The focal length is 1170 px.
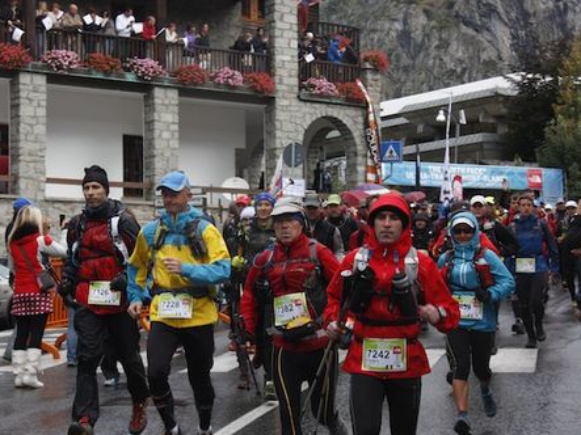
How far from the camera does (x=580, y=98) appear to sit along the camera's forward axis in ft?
177

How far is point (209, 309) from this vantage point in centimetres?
810

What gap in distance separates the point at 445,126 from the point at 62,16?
109 ft

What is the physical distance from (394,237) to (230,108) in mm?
28362

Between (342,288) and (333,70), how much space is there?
28210 millimetres

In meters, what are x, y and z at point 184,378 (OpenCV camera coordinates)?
(-1.12, 1.70, 12.37)

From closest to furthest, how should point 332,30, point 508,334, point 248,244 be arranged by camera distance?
point 248,244 < point 508,334 < point 332,30

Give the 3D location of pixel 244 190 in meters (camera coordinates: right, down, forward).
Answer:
(-1.28, -0.75, 32.60)

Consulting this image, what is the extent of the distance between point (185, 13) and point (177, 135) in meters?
4.82

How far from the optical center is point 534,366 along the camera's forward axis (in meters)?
13.1

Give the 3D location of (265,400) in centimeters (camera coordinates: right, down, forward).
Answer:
(-23, 167, 1075)

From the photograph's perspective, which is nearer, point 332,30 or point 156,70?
point 156,70

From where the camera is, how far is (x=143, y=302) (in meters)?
8.35

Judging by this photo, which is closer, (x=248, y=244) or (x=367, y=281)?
(x=367, y=281)

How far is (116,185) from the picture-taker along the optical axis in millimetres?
30538

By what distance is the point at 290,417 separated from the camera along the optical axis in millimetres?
7173

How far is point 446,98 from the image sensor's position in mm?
59552

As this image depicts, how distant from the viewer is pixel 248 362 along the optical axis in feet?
37.4

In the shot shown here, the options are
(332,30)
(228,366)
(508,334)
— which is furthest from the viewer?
(332,30)

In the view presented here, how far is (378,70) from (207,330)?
90.8 feet

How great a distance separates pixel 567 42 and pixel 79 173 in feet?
122

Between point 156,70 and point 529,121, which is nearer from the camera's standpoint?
point 156,70

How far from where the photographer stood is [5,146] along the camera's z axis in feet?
99.0
